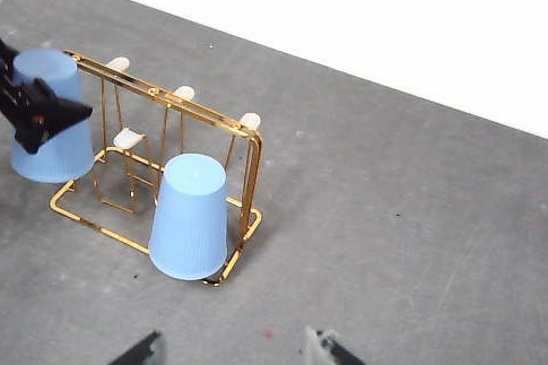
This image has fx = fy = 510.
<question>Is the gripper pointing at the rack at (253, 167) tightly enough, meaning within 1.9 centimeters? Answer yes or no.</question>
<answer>No</answer>
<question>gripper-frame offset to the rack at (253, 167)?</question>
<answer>0.8 centimeters right, 3.6 centimeters down, 37.4 centimeters forward</answer>
